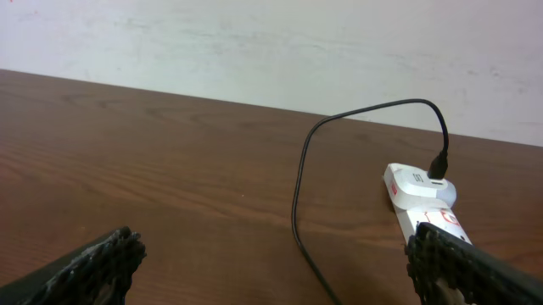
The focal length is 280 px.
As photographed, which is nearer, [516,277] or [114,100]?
[516,277]

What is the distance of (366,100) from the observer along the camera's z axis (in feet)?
1.91

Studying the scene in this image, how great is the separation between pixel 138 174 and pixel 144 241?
0.12 m

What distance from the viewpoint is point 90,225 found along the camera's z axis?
300mm

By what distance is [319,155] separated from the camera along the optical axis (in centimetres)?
45.6

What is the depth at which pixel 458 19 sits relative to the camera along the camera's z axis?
484mm

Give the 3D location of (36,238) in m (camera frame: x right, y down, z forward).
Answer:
(-0.240, 0.091, 0.282)

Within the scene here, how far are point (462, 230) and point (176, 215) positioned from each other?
0.32m

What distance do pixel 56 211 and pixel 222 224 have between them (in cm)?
19.2

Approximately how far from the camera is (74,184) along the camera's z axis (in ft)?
1.17

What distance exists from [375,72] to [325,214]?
13.67 inches

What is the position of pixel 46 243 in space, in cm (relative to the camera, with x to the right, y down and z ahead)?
(-22.6, 9.4, 27.7)

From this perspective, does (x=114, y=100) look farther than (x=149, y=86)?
No

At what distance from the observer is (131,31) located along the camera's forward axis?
58.6 centimetres

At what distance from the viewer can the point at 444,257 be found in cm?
7.6

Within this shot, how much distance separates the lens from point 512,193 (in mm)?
401

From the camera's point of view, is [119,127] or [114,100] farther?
[114,100]
